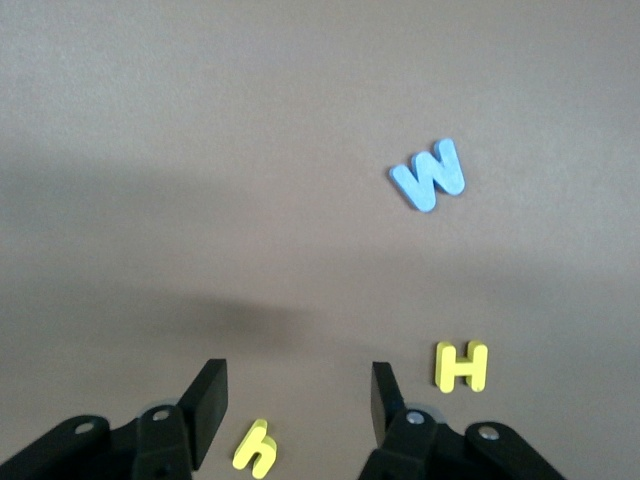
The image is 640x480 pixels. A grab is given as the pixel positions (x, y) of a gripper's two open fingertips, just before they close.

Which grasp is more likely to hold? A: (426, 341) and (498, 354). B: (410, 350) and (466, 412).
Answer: A

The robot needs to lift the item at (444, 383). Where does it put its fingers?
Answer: [[419, 365], [498, 363]]

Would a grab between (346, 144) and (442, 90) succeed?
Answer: No

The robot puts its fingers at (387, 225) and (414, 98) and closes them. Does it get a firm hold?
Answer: No

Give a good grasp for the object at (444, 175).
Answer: [[383, 204], [473, 150]]

